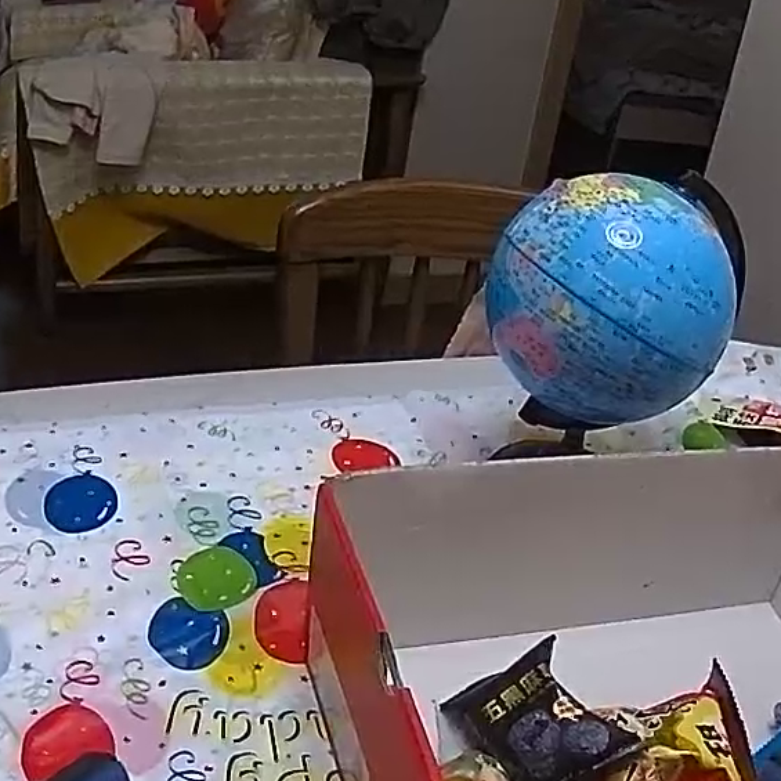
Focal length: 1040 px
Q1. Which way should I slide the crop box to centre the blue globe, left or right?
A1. right

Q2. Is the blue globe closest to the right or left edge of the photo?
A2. right

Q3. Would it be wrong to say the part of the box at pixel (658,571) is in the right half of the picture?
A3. no

